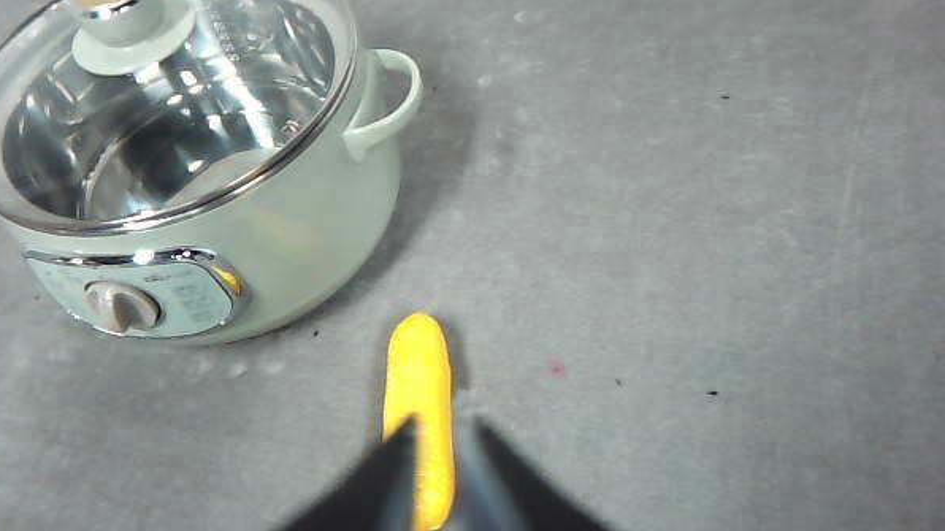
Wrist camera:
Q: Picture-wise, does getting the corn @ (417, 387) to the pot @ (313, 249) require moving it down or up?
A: Up.
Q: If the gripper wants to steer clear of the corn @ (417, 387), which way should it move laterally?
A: Right.
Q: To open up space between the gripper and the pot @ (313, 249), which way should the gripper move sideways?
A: Right.
